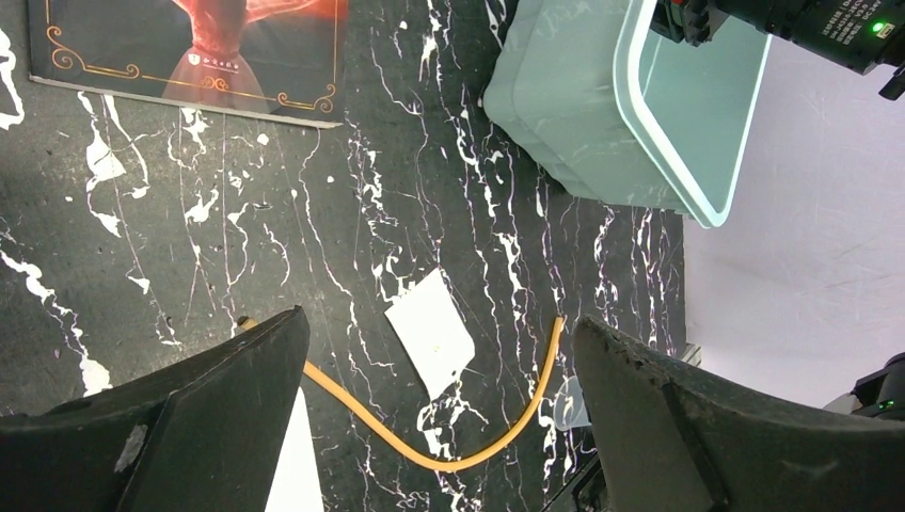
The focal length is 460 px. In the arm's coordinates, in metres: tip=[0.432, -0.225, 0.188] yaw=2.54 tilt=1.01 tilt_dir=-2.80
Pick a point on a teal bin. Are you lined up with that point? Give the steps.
Teal bin: at (623, 106)
Going straight down, the gripper lands at: (245, 265)
Offset right in the picture ~ 0.170 m
Offset up in the picture ~ 0.094 m
Picture right, in the arm's axes = (cos(yaw), sin(yaw)) = (cos(2.54), sin(2.54)) = (-0.824, 0.566)
Picture up, in the arm's axes = (-sin(yaw), cos(yaw)) = (-0.566, -0.824)
Move = offset right * picture right + offset up * picture up = 0.170 * (-0.824, 0.566) + 0.094 * (-0.566, -0.824) = (-0.193, 0.019) m
New position = tip + move = (0.432, -0.225) + (-0.193, 0.019) = (0.239, -0.206) m
Length of the move = sqrt((-0.193)**2 + 0.019**2) = 0.194 m
Lined up (within 0.02 m)? 0.194 >= 0.02, so no
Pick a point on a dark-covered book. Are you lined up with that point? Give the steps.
Dark-covered book: at (240, 58)
Going straight down, the gripper lands at: (245, 265)
Offset right in the picture ~ -0.003 m
Offset up in the picture ~ 0.113 m
Picture right, in the arm's axes = (cos(yaw), sin(yaw)) = (cos(2.54), sin(2.54)) = (-0.824, 0.566)
Picture up, in the arm's axes = (-sin(yaw), cos(yaw)) = (-0.566, -0.824)
Move = offset right * picture right + offset up * picture up = -0.003 * (-0.824, 0.566) + 0.113 * (-0.566, -0.824) = (-0.061, -0.095) m
New position = tip + move = (0.432, -0.225) + (-0.061, -0.095) = (0.371, -0.320) m
Length of the move = sqrt((-0.061)**2 + (-0.095)**2) = 0.113 m
Lined up (within 0.02 m)? 0.113 >= 0.02, so no
